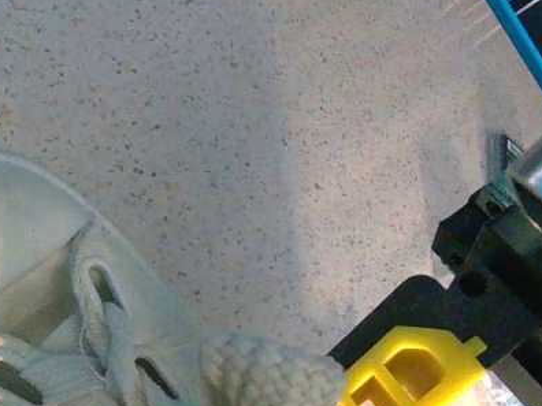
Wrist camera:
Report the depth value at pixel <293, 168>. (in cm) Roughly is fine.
Approximately 31 centimetres.

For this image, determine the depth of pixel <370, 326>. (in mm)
Approximately 122 millimetres.

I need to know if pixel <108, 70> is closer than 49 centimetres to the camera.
Yes.

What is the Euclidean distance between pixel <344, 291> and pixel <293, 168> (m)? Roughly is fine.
Approximately 0.08 metres.

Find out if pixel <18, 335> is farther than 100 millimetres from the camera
Yes.

